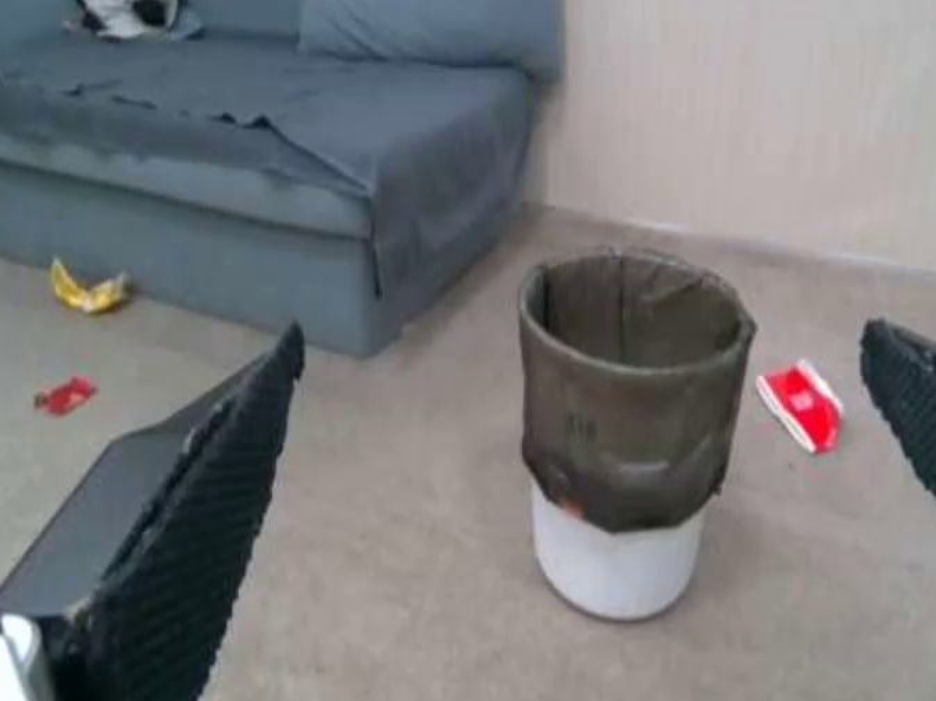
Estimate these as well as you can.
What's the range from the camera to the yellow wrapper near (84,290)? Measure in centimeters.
135.5 cm.
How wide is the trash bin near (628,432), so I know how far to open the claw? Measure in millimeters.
Something like 229 mm.
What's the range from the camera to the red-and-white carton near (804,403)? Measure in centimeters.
Approximately 112.7 cm.
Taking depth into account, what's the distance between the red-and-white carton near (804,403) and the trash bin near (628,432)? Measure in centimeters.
Just about 54.8 cm.
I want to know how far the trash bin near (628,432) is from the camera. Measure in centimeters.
The trash bin near (628,432) sits about 71.0 cm away.
